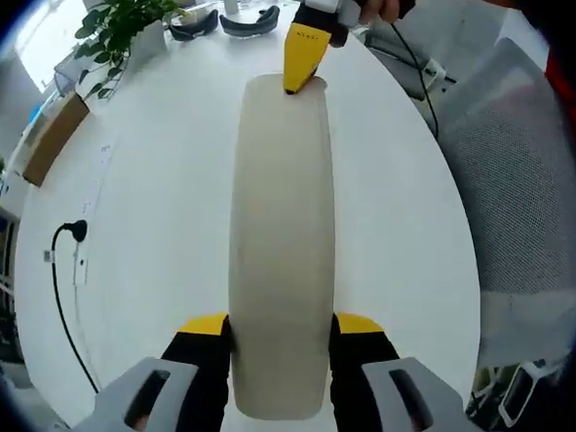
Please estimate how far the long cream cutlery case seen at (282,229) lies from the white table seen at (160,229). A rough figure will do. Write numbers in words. One hundred eighty-four millimetres.
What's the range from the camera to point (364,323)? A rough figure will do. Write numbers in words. Ninety-four millimetres.
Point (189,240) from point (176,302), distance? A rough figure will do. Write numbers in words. Seventy-one millimetres.
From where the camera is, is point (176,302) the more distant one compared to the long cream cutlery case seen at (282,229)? Yep.
